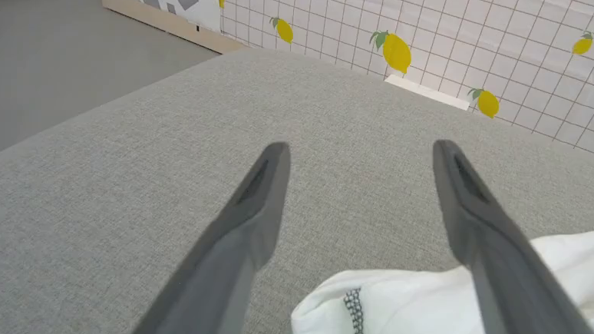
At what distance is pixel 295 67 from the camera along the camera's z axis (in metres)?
0.460

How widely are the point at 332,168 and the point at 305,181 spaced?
2.8 cm

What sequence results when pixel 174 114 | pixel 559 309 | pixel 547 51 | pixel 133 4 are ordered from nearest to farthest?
pixel 559 309 < pixel 174 114 < pixel 547 51 < pixel 133 4

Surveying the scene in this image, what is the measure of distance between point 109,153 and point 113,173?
0.026 meters

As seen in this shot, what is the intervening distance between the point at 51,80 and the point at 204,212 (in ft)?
3.365

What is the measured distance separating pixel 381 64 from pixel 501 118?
333 mm

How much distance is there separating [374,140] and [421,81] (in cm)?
66.2

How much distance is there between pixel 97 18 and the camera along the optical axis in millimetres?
1381

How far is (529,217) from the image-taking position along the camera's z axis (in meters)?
0.272

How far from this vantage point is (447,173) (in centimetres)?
9.5

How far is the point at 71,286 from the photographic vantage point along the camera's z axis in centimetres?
22.6

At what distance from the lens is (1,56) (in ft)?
3.746

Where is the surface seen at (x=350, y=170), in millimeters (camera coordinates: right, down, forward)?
(44, 3, 305)

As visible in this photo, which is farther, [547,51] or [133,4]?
[133,4]

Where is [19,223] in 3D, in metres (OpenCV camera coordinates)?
(-0.173, 0.035, 0.259)

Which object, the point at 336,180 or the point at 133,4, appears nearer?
the point at 336,180

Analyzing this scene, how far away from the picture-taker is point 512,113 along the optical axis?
83.8cm

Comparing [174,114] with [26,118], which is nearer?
[174,114]

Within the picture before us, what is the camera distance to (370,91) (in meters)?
0.426

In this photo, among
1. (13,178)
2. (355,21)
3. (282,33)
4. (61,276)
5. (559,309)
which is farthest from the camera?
(282,33)

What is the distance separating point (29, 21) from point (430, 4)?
1336mm

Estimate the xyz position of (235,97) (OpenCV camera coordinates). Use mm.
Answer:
(-62, -72, 393)

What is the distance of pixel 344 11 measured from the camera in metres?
0.932
